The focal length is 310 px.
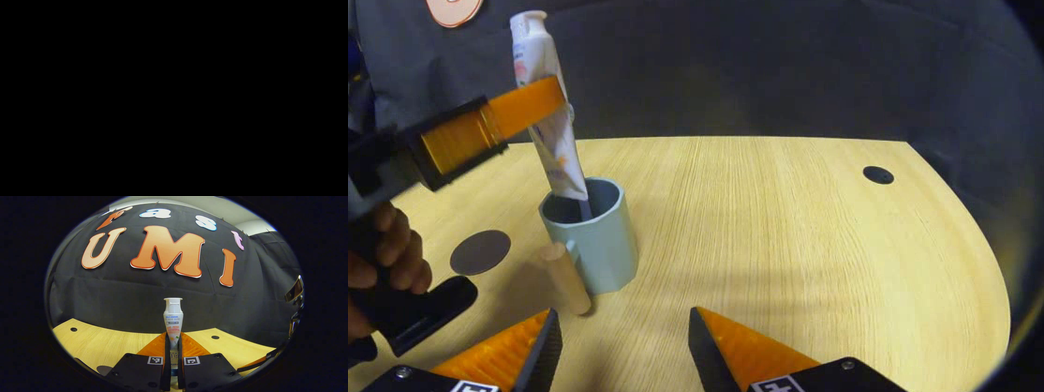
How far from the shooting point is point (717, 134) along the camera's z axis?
557 millimetres

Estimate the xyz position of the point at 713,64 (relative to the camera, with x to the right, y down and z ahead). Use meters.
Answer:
(0.039, -0.241, 0.455)

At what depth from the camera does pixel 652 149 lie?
53.6 cm

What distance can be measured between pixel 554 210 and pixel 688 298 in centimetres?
15.8

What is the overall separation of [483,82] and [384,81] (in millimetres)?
402

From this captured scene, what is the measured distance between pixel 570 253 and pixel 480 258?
0.192 meters

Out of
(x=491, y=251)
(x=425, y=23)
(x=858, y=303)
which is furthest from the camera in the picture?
(x=425, y=23)

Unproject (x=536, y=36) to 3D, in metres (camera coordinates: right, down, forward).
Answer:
(-0.098, -0.121, 0.150)

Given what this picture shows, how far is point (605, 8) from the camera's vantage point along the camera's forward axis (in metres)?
0.397

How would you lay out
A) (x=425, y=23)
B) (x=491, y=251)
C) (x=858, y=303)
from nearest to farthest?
(x=858, y=303) < (x=491, y=251) < (x=425, y=23)

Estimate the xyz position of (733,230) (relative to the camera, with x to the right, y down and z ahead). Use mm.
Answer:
(45, 44, 339)

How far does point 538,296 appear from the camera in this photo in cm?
26.6

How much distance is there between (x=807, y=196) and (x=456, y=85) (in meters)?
0.834

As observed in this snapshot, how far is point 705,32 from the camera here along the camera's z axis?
1.360ft

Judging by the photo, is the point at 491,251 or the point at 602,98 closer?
the point at 491,251

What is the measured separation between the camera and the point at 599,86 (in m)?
0.512

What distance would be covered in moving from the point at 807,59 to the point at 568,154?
41.1 centimetres

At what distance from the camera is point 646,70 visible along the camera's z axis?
0.477m

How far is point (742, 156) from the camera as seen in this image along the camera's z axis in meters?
0.492

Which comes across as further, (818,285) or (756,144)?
(756,144)

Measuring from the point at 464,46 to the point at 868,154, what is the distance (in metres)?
0.888

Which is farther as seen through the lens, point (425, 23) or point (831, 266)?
point (425, 23)

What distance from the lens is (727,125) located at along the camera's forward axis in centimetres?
53.8
